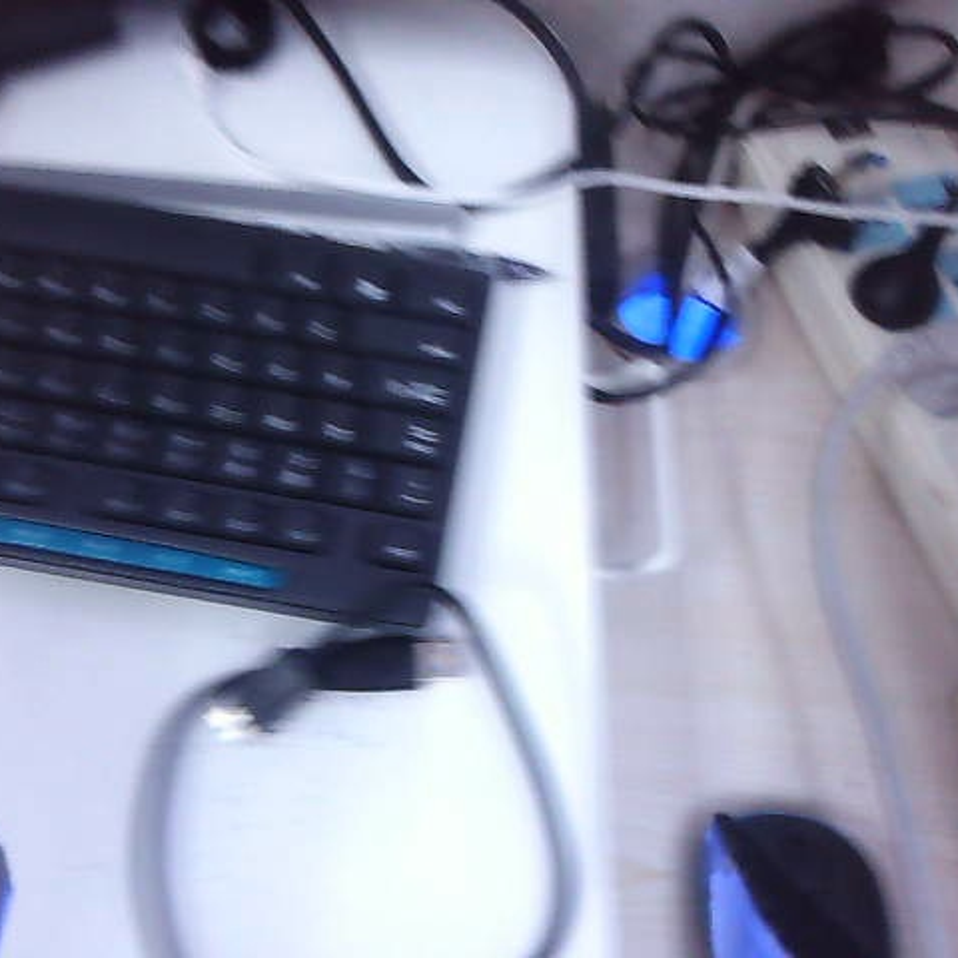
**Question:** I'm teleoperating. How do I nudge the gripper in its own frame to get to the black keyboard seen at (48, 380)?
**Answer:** 12.6 centimeters to the left, 4.9 centimeters down, 20.9 centimeters forward

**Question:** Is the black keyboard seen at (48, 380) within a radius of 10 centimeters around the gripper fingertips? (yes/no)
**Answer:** No

